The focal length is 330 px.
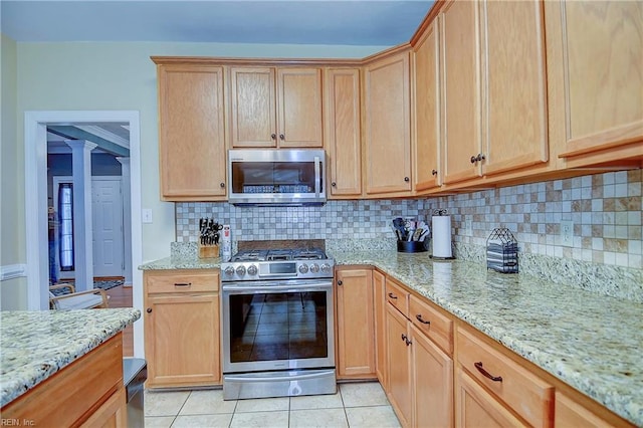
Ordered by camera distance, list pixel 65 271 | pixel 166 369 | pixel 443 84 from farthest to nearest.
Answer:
pixel 65 271 → pixel 166 369 → pixel 443 84

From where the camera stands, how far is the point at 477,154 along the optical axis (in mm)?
1440

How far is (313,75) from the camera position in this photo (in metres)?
2.44

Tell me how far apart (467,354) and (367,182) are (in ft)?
5.17

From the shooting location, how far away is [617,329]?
0.84 m

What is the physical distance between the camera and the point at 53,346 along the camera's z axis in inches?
29.8

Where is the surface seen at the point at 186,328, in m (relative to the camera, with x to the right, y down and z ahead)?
(-0.89, 0.75, 2.17)

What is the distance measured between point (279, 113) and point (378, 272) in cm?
134

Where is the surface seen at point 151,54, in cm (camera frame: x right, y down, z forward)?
(-138, -129, 267)

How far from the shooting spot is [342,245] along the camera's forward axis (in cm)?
276

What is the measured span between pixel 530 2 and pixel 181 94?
83.3 inches

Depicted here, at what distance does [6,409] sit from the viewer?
60cm

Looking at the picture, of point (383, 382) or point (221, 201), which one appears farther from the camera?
point (221, 201)

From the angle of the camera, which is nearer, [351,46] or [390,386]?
[390,386]

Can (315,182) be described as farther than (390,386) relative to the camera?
Yes

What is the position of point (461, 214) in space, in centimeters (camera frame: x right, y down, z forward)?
(95, 0, 223)

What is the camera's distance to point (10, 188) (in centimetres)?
259

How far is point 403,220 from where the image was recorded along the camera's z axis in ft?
8.95

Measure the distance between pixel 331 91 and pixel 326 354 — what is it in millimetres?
1855

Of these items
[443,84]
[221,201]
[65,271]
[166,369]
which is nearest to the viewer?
[443,84]

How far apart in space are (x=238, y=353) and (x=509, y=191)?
6.19 feet

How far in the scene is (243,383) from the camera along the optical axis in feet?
6.98

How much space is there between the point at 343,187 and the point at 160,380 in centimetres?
180
